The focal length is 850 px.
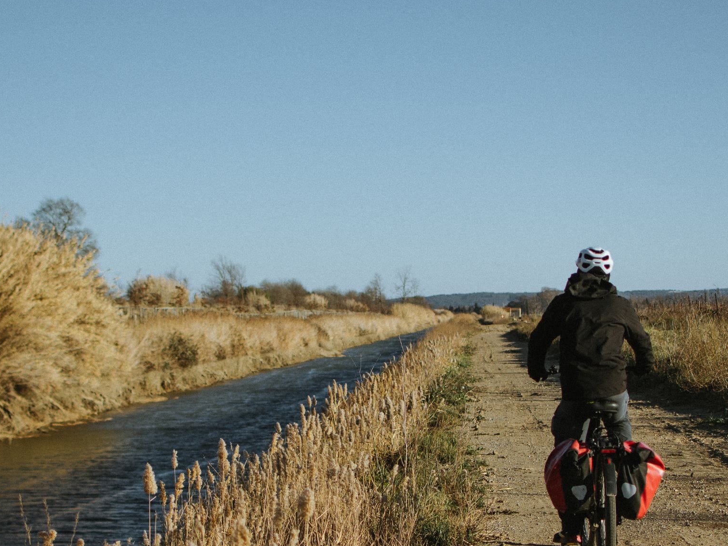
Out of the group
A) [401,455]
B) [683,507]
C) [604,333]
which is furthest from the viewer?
[401,455]

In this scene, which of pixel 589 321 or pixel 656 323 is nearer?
pixel 589 321

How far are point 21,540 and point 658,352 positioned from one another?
1629cm

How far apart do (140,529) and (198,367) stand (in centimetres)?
2001

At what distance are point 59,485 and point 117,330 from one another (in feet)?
38.3

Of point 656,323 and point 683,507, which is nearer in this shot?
point 683,507

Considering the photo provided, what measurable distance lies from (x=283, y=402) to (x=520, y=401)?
23.4ft

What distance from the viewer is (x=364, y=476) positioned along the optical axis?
745cm

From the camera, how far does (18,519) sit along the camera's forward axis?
996 centimetres

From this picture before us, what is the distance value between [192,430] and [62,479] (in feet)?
17.1

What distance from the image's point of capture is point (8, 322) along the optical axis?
18095mm

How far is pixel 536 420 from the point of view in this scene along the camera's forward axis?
48.1ft

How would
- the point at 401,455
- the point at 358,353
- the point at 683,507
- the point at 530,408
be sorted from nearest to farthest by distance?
the point at 683,507
the point at 401,455
the point at 530,408
the point at 358,353

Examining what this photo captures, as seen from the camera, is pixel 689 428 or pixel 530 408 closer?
pixel 689 428

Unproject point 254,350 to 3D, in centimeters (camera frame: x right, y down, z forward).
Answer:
(-463, 331, 3616)

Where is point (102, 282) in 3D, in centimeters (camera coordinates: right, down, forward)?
(-670, 27, 2214)

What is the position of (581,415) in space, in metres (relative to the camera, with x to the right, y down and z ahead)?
(1.61, 1.05, 6.20)

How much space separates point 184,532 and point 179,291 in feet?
176

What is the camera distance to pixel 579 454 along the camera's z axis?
5.97 metres

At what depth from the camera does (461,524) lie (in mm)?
6736

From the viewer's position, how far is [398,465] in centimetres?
834

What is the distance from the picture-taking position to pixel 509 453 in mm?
11267

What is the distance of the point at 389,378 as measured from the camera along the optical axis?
50.5 feet
